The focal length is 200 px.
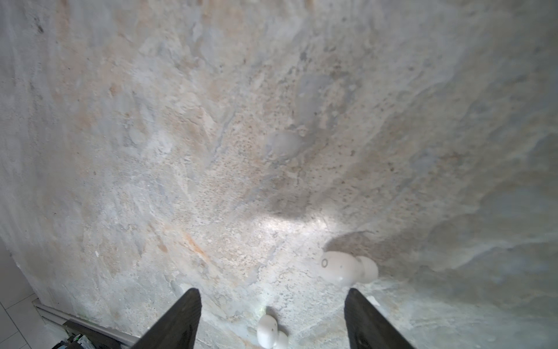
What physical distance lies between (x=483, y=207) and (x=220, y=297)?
0.173 metres

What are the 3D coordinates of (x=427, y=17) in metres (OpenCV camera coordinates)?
(0.054, -0.055, 0.067)

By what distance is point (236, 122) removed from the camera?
109 mm

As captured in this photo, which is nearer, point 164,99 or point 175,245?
point 164,99

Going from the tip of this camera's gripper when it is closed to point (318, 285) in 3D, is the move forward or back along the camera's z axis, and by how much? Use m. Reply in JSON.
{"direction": "forward", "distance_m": 0.027}

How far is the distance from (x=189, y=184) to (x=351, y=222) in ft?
0.358

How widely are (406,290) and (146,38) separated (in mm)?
196

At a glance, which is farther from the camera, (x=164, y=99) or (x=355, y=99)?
(x=164, y=99)

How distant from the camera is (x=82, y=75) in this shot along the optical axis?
15.0 centimetres

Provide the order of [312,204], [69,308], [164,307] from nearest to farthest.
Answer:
[312,204], [164,307], [69,308]

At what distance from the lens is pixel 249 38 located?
0.305 ft

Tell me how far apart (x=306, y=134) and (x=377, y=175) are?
0.122 ft

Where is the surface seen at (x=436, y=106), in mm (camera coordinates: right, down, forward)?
(63, -29, 73)

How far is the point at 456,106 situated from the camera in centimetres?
7.1

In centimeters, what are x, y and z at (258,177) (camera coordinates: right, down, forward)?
(-0.6, -0.6, 11.5)

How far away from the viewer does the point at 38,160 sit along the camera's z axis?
229 mm

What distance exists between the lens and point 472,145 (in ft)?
0.238

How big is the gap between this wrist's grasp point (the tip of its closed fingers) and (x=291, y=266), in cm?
3.5

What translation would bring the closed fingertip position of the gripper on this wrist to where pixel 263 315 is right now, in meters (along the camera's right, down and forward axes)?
(-0.003, 0.041, 0.057)

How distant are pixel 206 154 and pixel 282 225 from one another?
0.209 ft

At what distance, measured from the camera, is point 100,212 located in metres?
0.208

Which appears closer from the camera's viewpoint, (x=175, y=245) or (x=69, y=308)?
(x=175, y=245)

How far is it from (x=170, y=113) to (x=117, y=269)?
0.687ft

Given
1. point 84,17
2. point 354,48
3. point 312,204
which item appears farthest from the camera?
point 84,17

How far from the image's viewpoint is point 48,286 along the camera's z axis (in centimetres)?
39.9

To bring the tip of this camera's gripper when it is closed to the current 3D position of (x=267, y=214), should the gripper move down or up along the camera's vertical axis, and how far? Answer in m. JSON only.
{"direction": "up", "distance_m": 0.035}

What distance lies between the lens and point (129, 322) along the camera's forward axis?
0.275 meters
